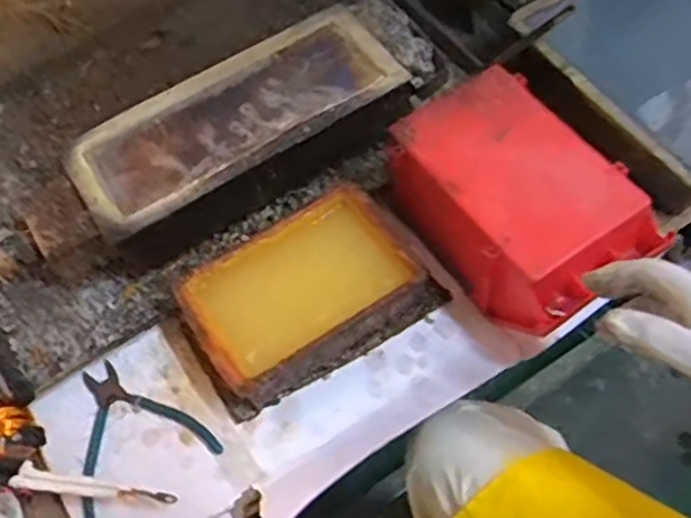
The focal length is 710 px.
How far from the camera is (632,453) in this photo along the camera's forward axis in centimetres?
147.3

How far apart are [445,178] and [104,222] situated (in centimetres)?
32.1

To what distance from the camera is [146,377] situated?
0.69 meters

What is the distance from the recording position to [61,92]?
0.90 metres

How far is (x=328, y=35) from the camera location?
0.78m

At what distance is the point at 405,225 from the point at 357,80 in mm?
163

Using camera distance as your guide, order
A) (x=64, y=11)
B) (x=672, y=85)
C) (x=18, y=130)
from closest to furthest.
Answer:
(x=18, y=130)
(x=64, y=11)
(x=672, y=85)

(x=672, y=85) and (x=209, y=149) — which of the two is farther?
(x=672, y=85)

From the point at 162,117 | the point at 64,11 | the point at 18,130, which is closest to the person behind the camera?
the point at 162,117

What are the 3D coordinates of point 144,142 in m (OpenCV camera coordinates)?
(-0.202, -0.116, 0.726)

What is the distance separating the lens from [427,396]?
2.124 feet

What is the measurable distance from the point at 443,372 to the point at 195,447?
0.770ft

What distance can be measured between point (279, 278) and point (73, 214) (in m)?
0.21

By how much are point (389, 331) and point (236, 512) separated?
21.2cm

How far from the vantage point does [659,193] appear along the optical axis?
0.79 meters

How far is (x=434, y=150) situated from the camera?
64.0 centimetres

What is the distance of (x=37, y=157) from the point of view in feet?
2.75

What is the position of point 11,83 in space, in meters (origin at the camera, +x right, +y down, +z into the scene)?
(-0.414, -0.218, 0.908)

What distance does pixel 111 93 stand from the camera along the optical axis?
887mm

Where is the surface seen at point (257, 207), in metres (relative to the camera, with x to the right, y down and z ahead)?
(-0.094, -0.055, 0.772)

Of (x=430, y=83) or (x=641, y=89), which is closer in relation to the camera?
(x=430, y=83)

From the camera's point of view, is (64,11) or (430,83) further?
(64,11)

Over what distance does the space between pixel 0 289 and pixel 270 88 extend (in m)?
0.35
